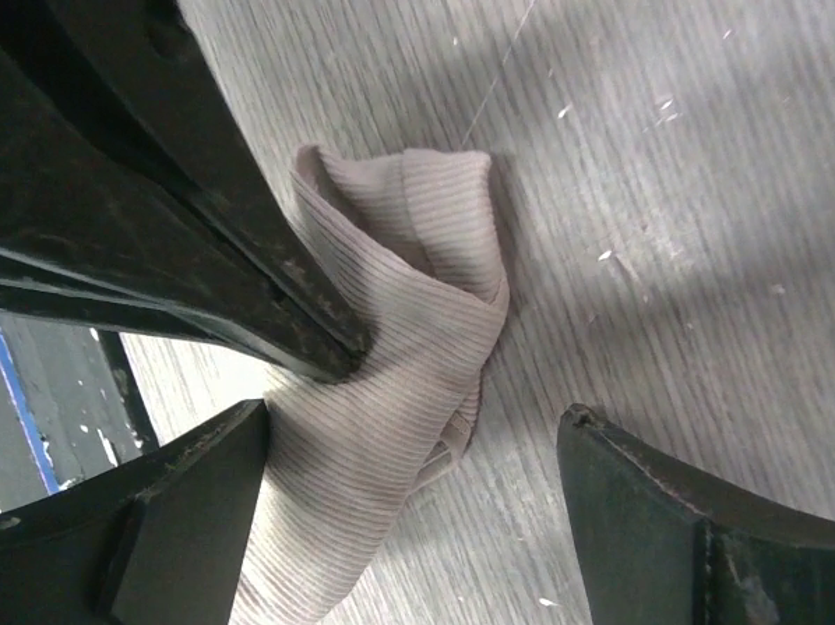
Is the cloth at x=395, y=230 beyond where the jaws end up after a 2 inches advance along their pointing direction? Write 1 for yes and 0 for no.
0
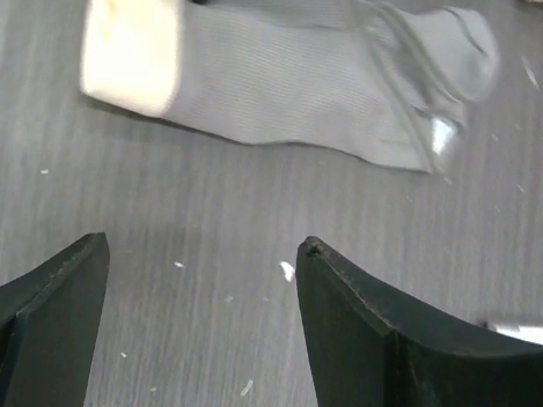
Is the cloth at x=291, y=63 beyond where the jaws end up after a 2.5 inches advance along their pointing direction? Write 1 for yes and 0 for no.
1
